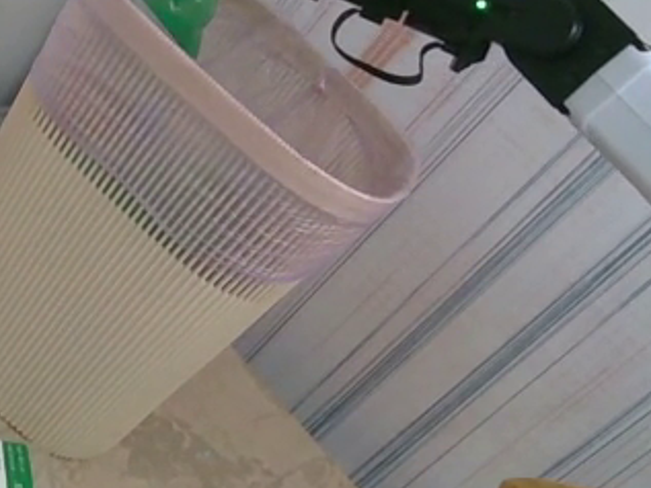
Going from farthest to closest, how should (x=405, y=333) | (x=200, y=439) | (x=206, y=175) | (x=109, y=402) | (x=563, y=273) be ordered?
1. (x=405, y=333)
2. (x=563, y=273)
3. (x=200, y=439)
4. (x=109, y=402)
5. (x=206, y=175)

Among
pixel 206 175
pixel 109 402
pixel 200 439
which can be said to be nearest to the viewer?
pixel 206 175

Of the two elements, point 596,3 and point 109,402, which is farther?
point 109,402

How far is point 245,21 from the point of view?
0.648 meters

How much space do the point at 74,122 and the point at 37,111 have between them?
0.032 metres

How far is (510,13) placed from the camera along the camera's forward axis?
1.562ft

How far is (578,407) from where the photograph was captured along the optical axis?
31.44 inches

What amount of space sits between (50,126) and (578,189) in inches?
19.75

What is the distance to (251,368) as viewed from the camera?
91.1cm

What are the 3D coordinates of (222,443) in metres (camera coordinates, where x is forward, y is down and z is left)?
(0.711, 0.178, 0.092)

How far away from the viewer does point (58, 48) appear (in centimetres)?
45.7

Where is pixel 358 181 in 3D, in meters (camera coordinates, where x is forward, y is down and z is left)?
(0.625, -0.048, -0.024)

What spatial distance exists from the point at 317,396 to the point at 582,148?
1.227 feet

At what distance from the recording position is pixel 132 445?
2.058 ft

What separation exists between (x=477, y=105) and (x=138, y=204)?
0.433m

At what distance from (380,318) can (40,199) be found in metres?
0.453

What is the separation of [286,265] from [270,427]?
34.2 centimetres

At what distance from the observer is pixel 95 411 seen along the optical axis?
539mm

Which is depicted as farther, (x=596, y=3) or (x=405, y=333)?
(x=405, y=333)

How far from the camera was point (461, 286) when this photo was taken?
0.819m

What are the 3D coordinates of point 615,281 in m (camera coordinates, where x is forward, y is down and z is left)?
(0.774, 0.034, -0.263)

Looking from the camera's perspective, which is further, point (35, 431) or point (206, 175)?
point (35, 431)

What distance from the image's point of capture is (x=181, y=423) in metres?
0.690
